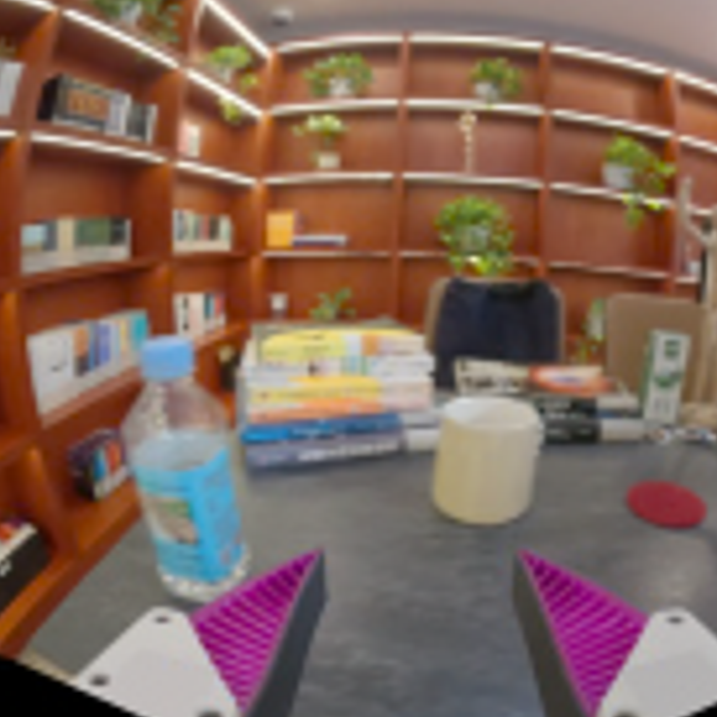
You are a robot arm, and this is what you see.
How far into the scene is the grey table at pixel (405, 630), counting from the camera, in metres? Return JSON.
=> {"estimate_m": 0.239}
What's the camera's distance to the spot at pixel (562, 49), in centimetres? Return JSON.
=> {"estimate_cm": 194.2}
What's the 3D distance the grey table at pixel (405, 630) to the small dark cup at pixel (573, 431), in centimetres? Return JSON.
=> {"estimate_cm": 35.0}
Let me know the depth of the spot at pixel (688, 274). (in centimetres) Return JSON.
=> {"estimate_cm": 215.5}
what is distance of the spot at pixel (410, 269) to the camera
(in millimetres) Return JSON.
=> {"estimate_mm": 2590}
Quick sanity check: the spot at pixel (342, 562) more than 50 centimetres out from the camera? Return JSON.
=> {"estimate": false}
